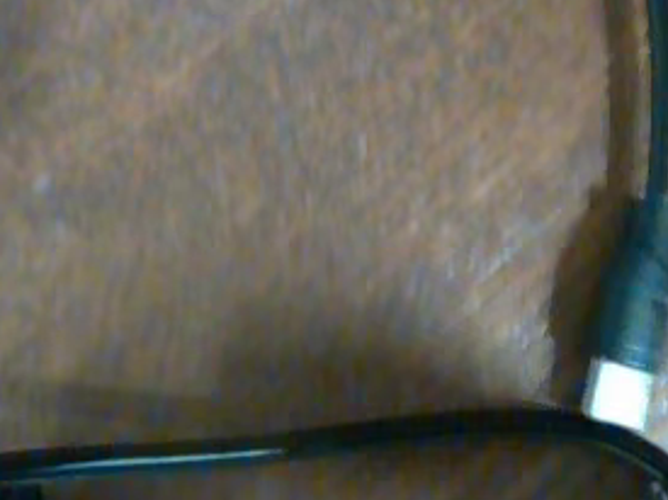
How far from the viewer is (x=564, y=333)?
104 millimetres

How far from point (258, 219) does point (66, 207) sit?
0.027 m

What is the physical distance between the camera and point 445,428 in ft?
0.336

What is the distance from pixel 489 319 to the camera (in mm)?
105

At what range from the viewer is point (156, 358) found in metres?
0.106

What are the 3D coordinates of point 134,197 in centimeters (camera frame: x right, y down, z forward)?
(-2.7, -0.7, 11.0)

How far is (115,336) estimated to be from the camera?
0.350ft

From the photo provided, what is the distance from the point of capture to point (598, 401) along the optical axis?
0.101 metres

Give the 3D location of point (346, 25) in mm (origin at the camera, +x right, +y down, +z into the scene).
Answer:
(2, -32, 112)

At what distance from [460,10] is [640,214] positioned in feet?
0.125

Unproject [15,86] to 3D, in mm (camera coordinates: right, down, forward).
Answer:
(-45, -23, 113)

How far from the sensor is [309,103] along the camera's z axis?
0.362 feet

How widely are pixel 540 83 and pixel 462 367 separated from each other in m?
0.041

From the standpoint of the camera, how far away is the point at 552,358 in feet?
0.340

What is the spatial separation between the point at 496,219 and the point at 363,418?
0.032 metres

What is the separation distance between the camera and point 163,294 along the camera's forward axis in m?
0.107

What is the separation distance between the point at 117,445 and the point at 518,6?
3.22 inches
